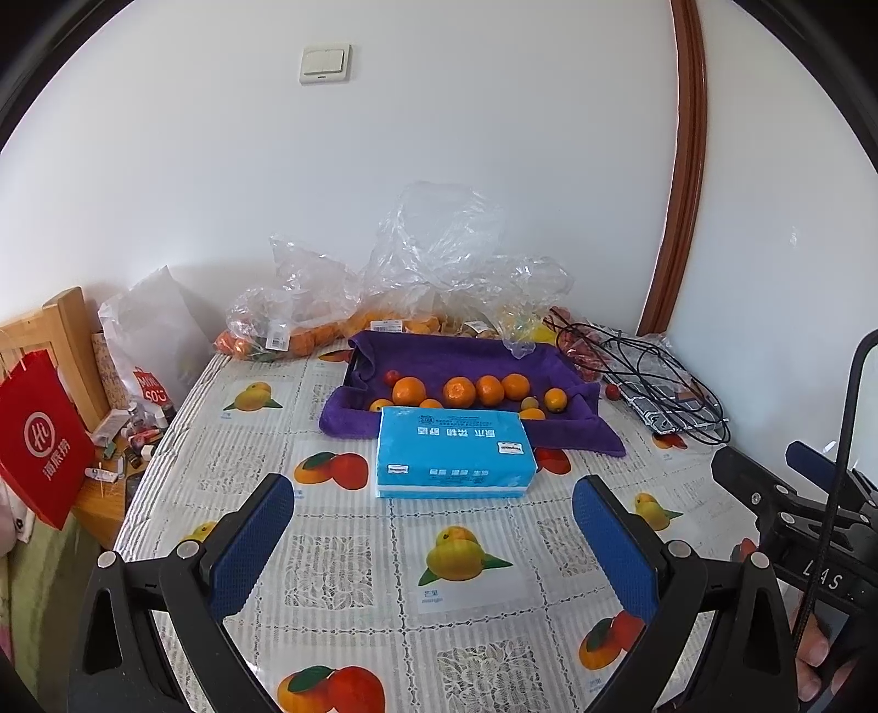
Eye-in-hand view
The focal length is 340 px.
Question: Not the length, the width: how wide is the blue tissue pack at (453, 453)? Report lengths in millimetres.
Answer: Probably around 94 mm.

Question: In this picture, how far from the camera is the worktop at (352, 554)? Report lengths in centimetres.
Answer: About 27.0 cm from the camera.

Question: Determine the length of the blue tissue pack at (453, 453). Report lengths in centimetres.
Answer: 15.3 cm, roughly.

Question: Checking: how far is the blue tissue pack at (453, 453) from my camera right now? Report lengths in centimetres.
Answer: It's 31.3 cm away.

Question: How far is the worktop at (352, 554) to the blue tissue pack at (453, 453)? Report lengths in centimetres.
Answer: Straight line: 13.5 cm.

